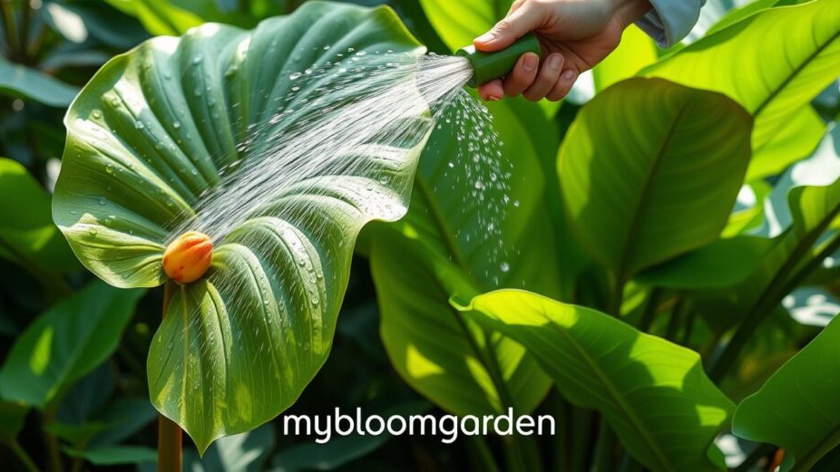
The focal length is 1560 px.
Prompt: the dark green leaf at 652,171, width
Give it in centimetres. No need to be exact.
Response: Looks like 17 cm.

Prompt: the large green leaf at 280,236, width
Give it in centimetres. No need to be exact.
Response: Looks like 26 cm.

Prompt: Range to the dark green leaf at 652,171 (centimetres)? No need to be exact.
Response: 139 cm, roughly.

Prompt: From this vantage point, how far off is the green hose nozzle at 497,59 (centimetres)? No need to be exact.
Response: The depth is 121 cm.

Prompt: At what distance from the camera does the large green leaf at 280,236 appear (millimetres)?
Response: 1162 mm, roughly.

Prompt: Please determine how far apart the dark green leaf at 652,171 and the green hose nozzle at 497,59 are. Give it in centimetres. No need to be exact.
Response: Around 25 cm, point to point.

